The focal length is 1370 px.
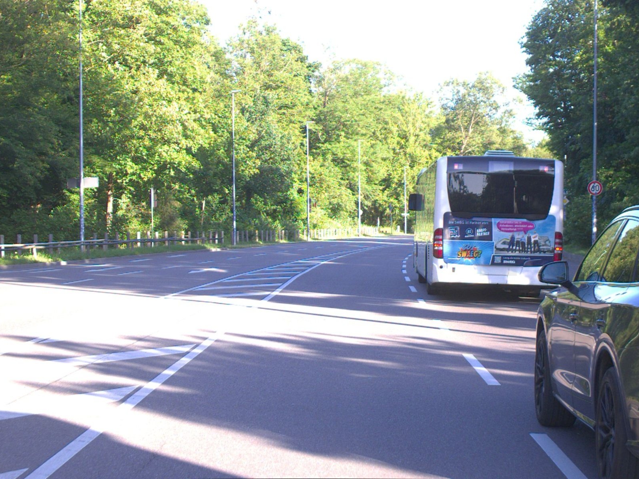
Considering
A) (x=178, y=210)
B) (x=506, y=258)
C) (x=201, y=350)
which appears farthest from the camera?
(x=178, y=210)

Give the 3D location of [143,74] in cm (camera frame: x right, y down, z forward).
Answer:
(-864, -803, 6710)

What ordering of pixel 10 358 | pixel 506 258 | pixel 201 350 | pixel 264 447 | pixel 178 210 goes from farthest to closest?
pixel 178 210, pixel 506 258, pixel 201 350, pixel 10 358, pixel 264 447

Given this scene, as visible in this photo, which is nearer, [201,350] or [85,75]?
[201,350]

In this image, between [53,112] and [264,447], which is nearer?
[264,447]

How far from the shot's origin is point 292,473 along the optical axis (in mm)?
8555

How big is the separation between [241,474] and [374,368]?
21.3 ft

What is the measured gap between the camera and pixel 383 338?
1888 centimetres

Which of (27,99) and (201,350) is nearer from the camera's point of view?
(201,350)

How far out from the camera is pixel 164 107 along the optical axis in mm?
71347

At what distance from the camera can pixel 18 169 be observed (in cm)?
6288

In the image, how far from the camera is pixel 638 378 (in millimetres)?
7177

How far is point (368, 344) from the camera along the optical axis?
58.3 feet

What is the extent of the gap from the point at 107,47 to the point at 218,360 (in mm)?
52425

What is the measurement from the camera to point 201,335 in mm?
18418

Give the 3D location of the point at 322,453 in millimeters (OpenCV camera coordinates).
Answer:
(24, 1445, 9304)

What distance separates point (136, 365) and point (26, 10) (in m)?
47.0

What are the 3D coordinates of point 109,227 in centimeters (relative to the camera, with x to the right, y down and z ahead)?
(-1000, -55, 6510)

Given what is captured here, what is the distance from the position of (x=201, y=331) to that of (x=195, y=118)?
48.8m

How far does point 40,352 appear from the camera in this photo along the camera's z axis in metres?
15.8

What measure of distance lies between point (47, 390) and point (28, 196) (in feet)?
171

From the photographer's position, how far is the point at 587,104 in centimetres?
7440

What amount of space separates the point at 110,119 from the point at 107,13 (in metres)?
5.25
